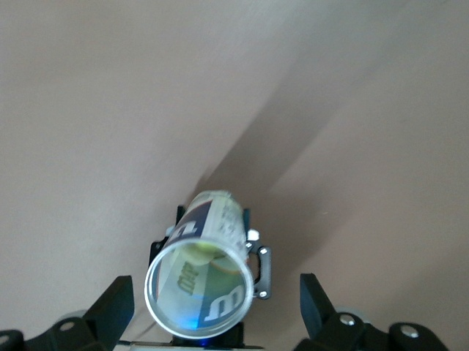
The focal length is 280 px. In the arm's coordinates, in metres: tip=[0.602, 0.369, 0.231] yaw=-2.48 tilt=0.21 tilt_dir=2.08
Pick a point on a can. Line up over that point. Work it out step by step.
Can: at (199, 283)
Going straight down, the gripper lands at: (222, 240)
Offset right in the image ≈ -0.021 m
Offset up in the image ≈ -0.050 m
Image right, in the arm's axes = (cos(yaw), sin(yaw)) = (cos(-2.48), sin(-2.48)) = (-0.789, -0.614)
Image up, in the arm's axes = (-sin(yaw), cos(yaw)) = (0.614, -0.789)
Move = offset right * image right + offset up * image up = -0.021 * (-0.789, -0.614) + (-0.050) * (0.614, -0.789) = (-0.014, 0.052) m
Goal = tip + move = (0.602, 0.369) + (-0.014, 0.052) = (0.588, 0.421) m
Distance to move = sqrt((-0.014)^2 + 0.052^2) = 0.054 m
Lined up already (within 0.02 m)? 0.054 >= 0.02, so no
